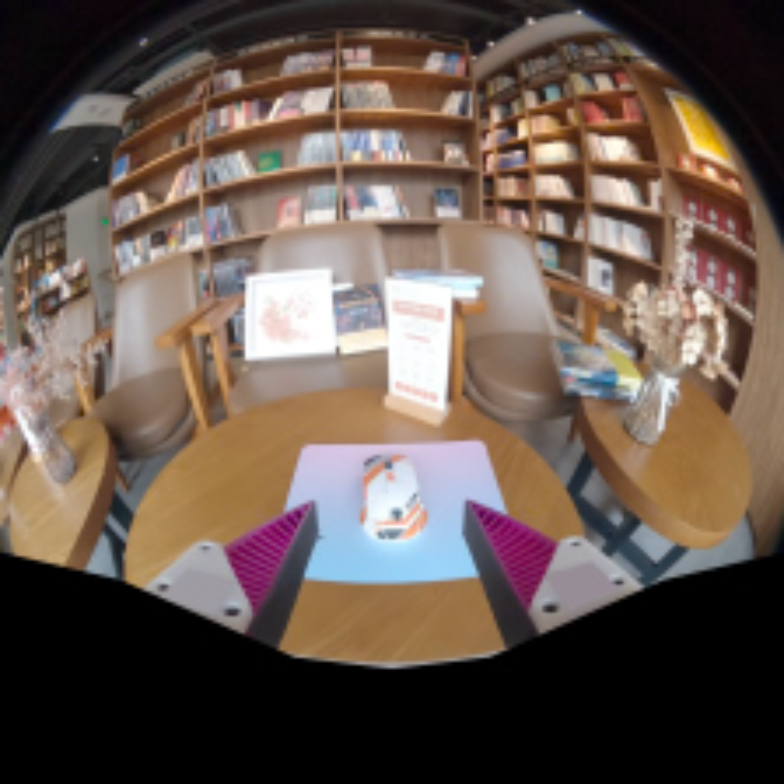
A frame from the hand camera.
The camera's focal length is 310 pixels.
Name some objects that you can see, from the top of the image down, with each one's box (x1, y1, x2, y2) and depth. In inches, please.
1. book: [259, 150, 280, 172]; 54.6 in
2. book: [434, 189, 462, 217]; 66.1 in
3. book: [276, 196, 301, 228]; 65.3 in
4. brown leather chair: [438, 224, 612, 420]; 37.4 in
5. brown leather chair: [192, 224, 388, 416]; 38.1 in
6. book: [536, 238, 560, 270]; 94.9 in
7. brown leather chair: [84, 256, 210, 462]; 26.9 in
8. book: [588, 256, 616, 294]; 71.1 in
9. white framed picture: [245, 270, 336, 360]; 35.4 in
10. white sign with wooden base: [385, 276, 452, 427]; 16.3 in
11. book: [332, 284, 388, 354]; 36.4 in
12. blue pink mouse pad: [287, 441, 508, 584]; 15.0 in

